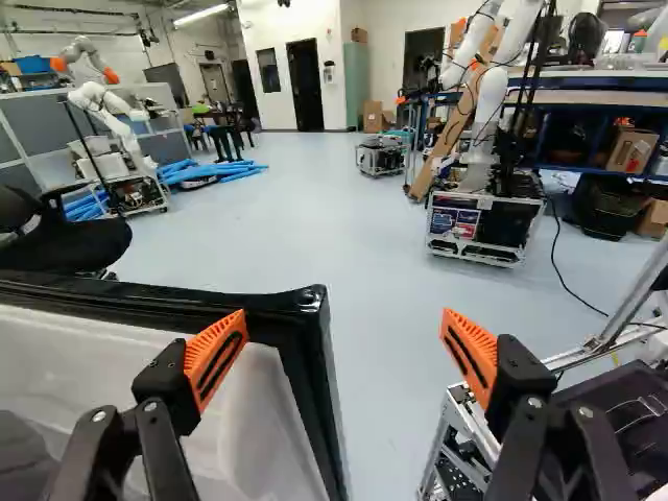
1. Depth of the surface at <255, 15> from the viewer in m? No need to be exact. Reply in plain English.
The depth is 6.0 m.
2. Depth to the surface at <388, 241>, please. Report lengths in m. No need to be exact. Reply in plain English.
Somewhere near 1.8 m.
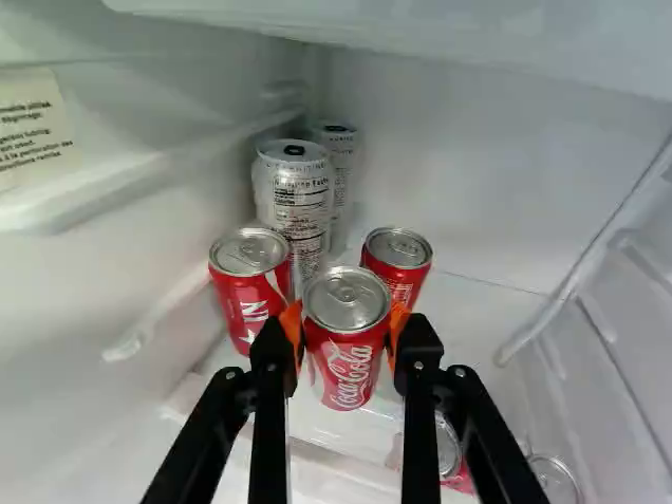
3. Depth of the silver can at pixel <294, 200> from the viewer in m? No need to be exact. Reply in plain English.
The depth is 0.2 m.
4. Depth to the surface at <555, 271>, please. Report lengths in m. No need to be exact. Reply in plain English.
Somewhere near 0.3 m.
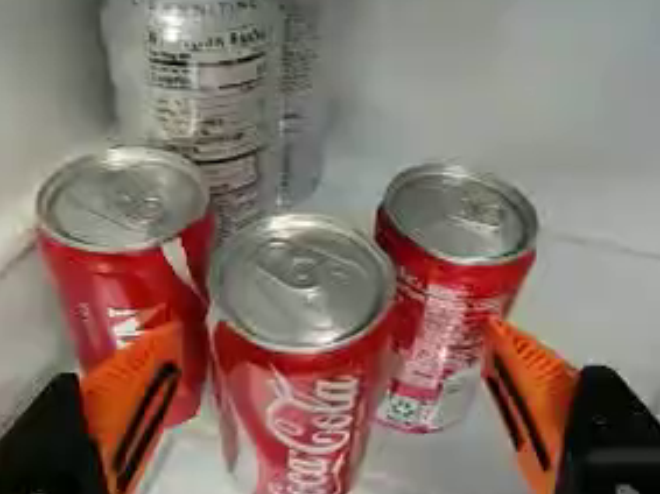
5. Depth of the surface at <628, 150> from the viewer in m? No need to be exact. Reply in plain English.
The depth is 0.3 m.
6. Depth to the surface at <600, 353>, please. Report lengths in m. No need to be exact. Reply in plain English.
Somewhere near 0.4 m.
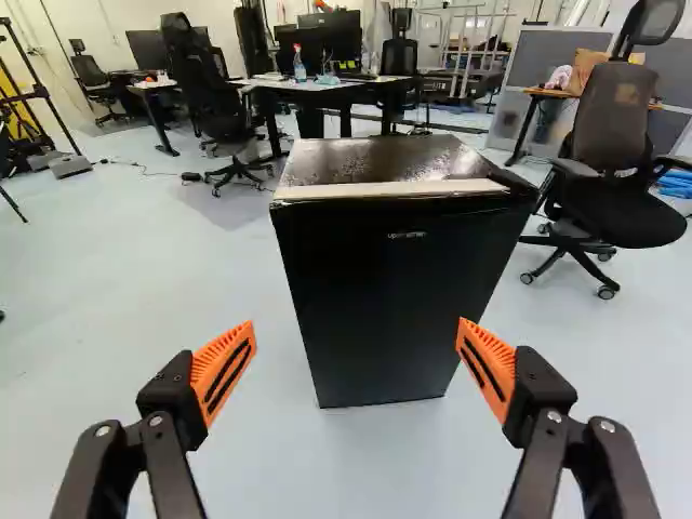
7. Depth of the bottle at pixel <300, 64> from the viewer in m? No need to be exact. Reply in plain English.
The depth is 2.0 m.
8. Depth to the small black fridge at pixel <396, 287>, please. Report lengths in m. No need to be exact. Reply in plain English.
Somewhere near 0.6 m.
